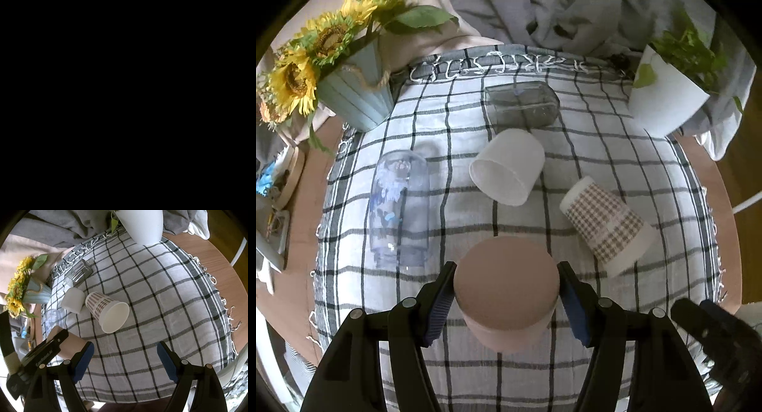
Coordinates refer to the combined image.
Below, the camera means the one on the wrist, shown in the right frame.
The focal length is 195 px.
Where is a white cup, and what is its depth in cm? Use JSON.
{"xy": [507, 172], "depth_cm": 17.2}
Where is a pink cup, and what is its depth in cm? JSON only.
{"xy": [506, 291], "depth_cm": 8.8}
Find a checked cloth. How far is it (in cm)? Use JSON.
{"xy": [589, 133], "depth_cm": 26.4}
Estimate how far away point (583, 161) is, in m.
0.247
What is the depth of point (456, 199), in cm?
22.8
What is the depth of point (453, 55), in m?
0.286
